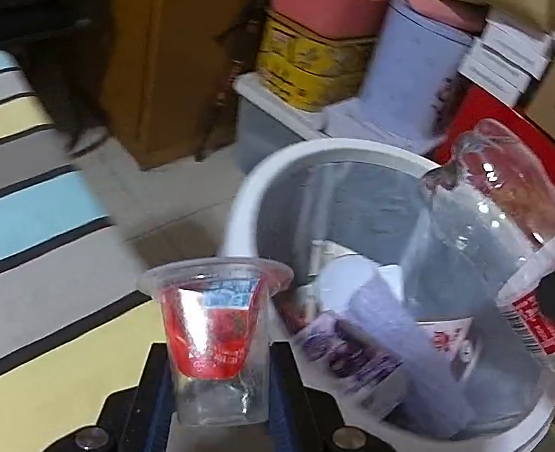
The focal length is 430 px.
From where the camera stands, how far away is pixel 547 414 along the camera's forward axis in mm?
197

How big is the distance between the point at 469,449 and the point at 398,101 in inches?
29.25

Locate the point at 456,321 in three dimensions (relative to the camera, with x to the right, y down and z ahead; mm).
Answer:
(133, 67, 294)

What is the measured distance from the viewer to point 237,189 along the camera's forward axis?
3.379 feet

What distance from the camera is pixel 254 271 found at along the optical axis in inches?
4.37

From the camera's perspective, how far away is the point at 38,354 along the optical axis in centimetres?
16.1

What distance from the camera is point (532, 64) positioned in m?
0.600

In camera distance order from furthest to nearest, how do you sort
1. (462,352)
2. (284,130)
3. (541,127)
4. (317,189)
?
(284,130), (541,127), (317,189), (462,352)

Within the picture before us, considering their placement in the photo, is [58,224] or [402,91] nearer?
[58,224]

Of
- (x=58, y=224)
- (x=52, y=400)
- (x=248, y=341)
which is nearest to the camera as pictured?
(x=248, y=341)

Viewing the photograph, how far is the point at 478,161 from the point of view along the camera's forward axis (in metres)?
0.167

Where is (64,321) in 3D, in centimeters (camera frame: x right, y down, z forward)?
(-9.6, 4.3, 17.6)

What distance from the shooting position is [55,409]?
14.8cm

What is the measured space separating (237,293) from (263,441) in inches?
3.66

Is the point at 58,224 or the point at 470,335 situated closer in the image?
the point at 58,224

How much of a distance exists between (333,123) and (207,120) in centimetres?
32.2

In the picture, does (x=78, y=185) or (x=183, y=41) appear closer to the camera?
(x=78, y=185)

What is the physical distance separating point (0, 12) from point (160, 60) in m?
0.331

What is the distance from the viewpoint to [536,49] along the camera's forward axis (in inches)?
22.97

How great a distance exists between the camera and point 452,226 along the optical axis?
175mm

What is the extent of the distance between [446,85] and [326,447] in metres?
0.820

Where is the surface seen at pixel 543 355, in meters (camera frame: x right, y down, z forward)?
(0.118, 0.054, 0.157)
